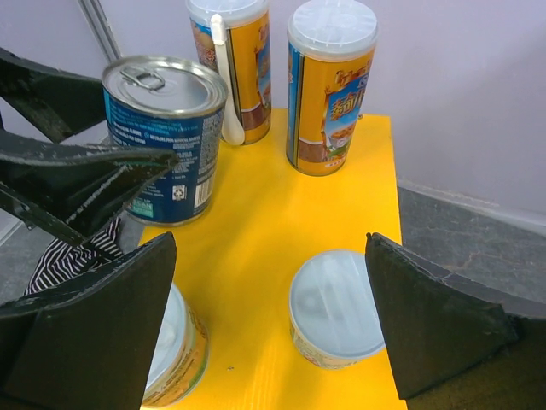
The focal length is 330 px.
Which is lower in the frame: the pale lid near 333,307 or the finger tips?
the pale lid near 333,307

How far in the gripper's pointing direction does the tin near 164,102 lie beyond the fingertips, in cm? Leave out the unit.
11.1

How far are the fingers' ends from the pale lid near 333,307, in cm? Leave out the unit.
8.0

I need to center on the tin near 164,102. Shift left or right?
left

